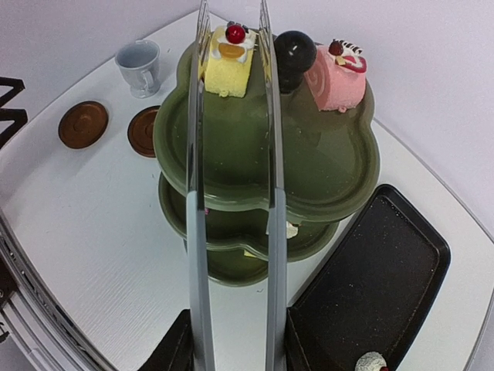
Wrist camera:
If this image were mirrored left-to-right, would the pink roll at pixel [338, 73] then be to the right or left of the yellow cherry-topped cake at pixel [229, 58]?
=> Left.
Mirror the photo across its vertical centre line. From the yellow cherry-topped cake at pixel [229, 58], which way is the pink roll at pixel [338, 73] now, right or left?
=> Left.
